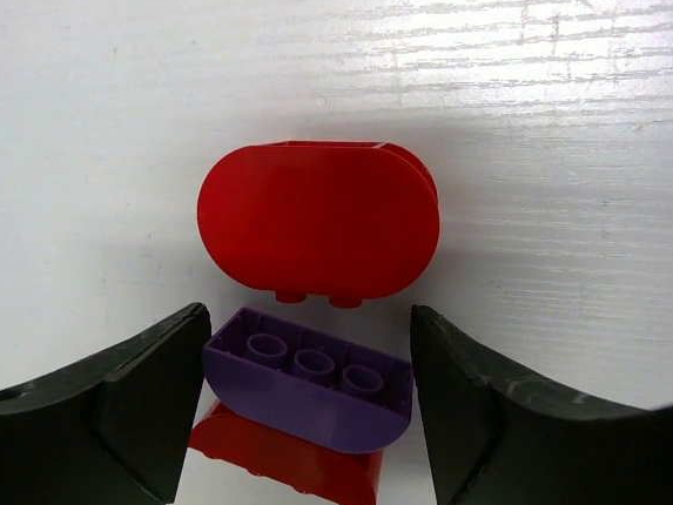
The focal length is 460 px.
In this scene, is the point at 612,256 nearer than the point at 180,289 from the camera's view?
Yes

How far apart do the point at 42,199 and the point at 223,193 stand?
0.308 feet

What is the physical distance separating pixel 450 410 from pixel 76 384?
0.076m

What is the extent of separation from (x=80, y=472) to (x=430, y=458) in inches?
3.36

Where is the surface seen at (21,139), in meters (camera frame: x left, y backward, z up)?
(0.113, -0.163, 0.041)

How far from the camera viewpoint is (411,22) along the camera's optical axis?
0.130 metres

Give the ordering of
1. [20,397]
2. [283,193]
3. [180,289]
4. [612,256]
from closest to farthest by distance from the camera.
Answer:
[20,397] → [283,193] → [612,256] → [180,289]

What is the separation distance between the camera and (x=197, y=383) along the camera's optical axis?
137mm

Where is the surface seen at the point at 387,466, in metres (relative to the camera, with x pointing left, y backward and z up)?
(-0.019, -0.169, -0.080)

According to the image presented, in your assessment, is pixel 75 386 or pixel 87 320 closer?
pixel 75 386

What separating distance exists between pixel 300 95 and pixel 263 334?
7.4cm

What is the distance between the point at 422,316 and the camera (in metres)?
0.133

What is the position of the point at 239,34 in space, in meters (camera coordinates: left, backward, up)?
(0.029, -0.139, 0.066)

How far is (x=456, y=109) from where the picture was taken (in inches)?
5.24

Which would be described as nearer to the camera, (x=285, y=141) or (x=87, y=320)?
(x=285, y=141)

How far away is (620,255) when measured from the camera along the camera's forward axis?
13.5 centimetres

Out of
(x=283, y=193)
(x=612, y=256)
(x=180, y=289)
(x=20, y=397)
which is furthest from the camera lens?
(x=180, y=289)

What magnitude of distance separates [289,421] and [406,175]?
0.077 m

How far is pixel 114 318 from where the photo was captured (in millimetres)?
176

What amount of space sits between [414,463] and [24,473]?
0.451ft

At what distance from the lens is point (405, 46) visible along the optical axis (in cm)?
13.1

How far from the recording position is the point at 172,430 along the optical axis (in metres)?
0.114

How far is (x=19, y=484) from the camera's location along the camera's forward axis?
5.9cm
